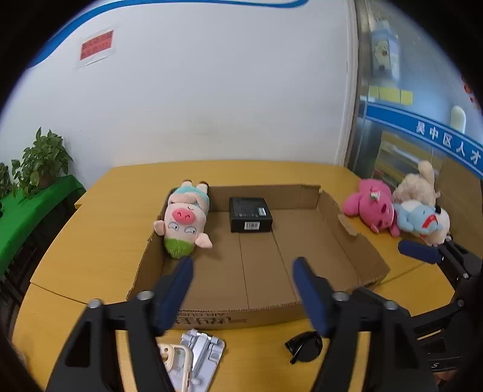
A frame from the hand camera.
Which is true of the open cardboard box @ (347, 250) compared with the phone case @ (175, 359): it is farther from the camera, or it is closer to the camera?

Farther.

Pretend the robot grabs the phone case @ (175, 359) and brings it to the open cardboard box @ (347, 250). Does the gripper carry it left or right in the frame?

Right.

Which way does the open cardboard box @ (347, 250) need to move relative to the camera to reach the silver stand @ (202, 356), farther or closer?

Closer.

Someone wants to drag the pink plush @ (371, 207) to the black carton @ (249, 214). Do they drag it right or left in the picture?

Left.

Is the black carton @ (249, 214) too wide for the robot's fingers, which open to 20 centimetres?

No.

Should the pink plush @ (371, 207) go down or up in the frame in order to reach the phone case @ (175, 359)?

Down.

